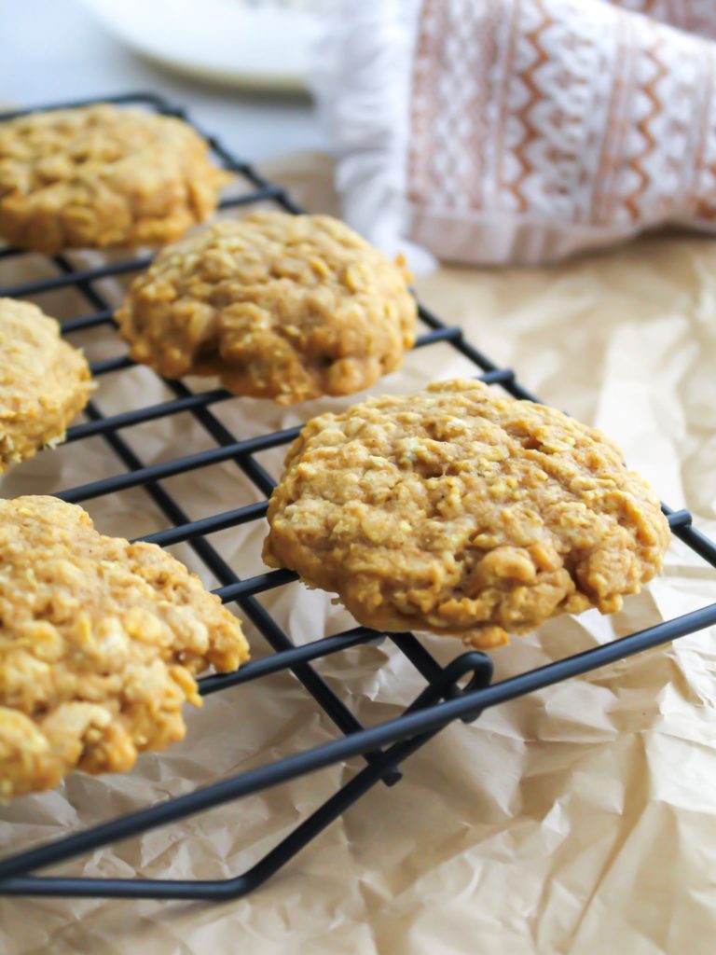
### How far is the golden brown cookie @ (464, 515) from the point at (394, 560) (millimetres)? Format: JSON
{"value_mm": 17}

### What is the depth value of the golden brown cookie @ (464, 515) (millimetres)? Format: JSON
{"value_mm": 320}

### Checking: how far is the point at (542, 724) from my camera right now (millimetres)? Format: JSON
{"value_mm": 340}

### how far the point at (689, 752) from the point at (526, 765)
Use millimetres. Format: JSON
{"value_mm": 30}

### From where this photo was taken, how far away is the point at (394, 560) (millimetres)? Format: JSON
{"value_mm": 312}

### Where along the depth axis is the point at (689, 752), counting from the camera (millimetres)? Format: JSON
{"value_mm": 331}

